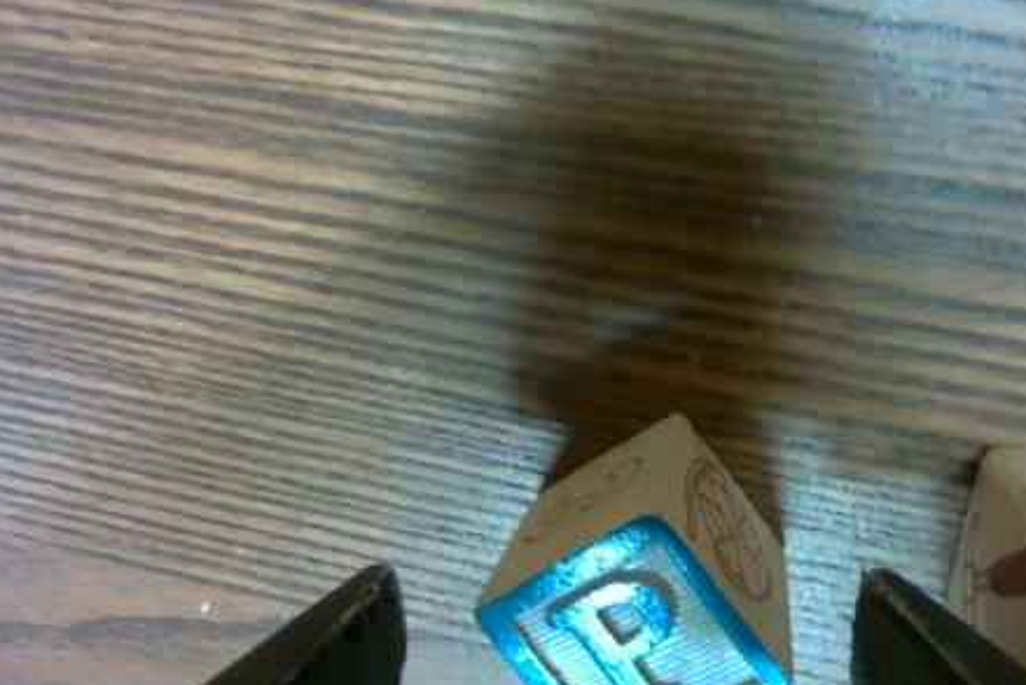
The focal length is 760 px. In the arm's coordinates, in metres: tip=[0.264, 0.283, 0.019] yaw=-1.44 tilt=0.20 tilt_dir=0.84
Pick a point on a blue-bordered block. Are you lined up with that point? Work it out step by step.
Blue-bordered block: pixel (627, 641)
Going straight down, the gripper lands at: (622, 609)
Offset right in the image ≈ 0.002 m
Offset up in the image ≈ 0.001 m
Image right, in the arm's axes = (cos(yaw), sin(yaw)) = (cos(-1.44), sin(-1.44)) = (0.130, -0.991)
Image up, in the arm's axes = (-sin(yaw), cos(yaw)) = (0.991, 0.130)
Move = offset right * image right + offset up * image up = 0.002 * (0.130, -0.991) + 0.001 * (0.991, 0.130) = (0.001, -0.002) m
Target = tip + move = (0.264, 0.283) + (0.001, -0.002) = (0.265, 0.281) m
Length of the move = sqrt(0.001^2 + (-0.002)^2) = 0.002 m
Lined up (within 0.02 m)? 0.002 < 0.02, so yes
